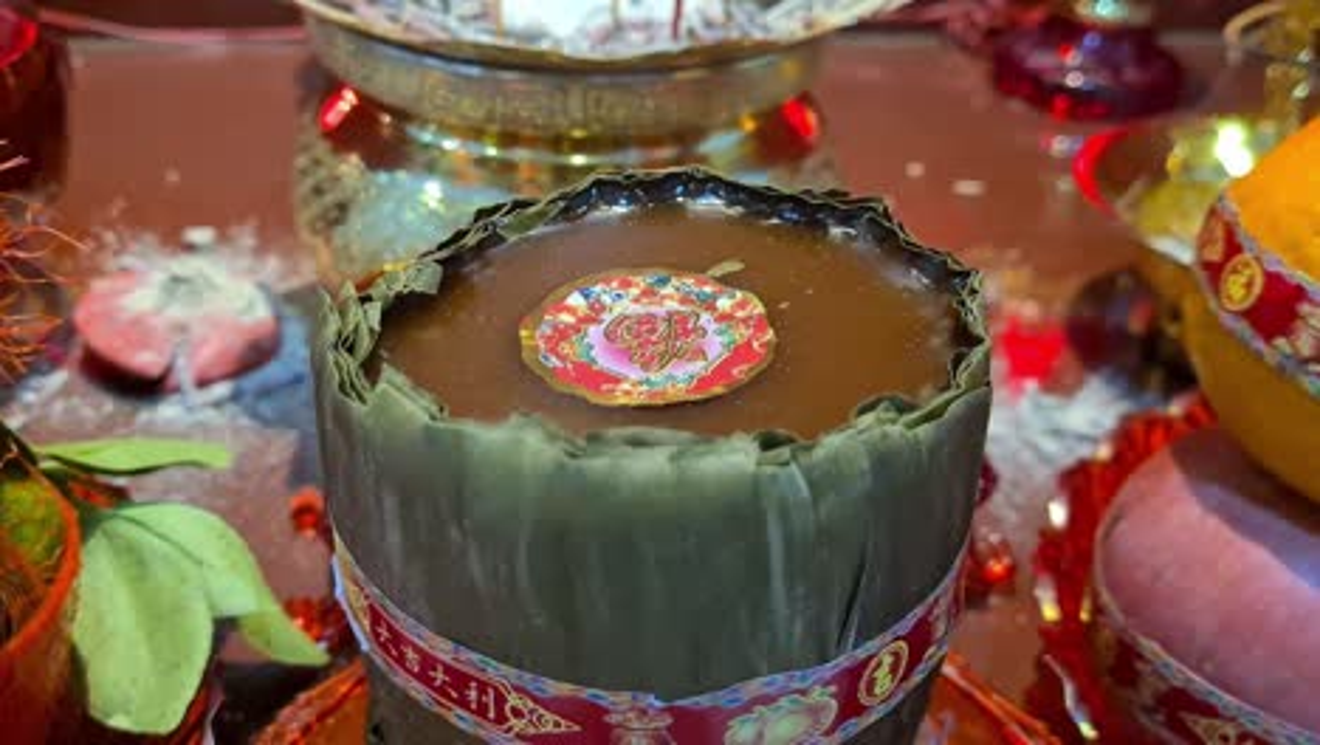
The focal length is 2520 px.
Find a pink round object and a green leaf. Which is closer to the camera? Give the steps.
Pink round object: at (179, 323), depth ~ 68.2 cm
Green leaf: at (229, 579), depth ~ 53.3 cm
Comparison: 53.3 < 68.2
Answer: green leaf
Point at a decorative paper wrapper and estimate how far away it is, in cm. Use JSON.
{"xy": [647, 337], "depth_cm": 44.6}
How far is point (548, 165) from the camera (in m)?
0.58
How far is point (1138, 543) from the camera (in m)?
0.55
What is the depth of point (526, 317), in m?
0.45
